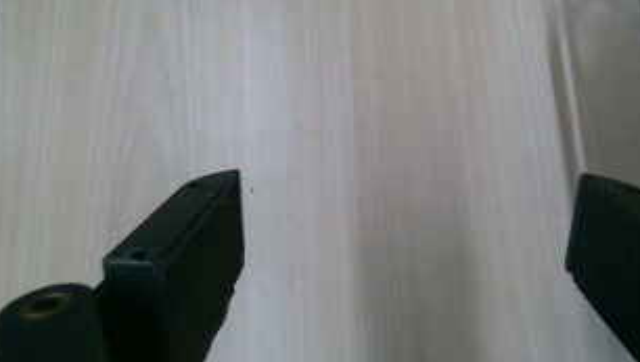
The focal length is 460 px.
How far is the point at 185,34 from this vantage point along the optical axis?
0.178 m

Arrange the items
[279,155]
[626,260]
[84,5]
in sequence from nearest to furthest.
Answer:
[626,260] → [279,155] → [84,5]

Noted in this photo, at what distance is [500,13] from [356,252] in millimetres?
100

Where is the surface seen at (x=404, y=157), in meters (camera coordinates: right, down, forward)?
(0.030, -0.008, 0.157)

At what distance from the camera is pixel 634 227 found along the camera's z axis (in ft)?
0.232

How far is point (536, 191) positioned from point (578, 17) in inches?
2.57

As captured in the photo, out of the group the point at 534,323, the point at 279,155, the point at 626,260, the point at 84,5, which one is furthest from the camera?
the point at 84,5

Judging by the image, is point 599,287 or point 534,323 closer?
point 599,287

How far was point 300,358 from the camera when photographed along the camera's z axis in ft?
0.507

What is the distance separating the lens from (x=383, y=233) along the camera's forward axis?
0.155m

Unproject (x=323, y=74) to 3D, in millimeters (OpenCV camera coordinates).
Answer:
(2, -39, 166)

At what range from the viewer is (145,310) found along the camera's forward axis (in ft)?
0.222

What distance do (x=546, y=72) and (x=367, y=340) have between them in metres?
0.111

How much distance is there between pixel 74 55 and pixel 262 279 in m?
0.116

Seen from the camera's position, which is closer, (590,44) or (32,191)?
(590,44)

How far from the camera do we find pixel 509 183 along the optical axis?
15.0cm

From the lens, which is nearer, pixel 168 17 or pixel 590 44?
pixel 590 44

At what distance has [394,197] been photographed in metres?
0.156

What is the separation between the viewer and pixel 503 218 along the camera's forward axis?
0.149 meters

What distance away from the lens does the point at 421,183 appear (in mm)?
155

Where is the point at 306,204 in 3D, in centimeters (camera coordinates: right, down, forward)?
(-0.4, 0.8, 16.1)

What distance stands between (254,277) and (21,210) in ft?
0.304

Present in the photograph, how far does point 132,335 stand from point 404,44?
0.431ft
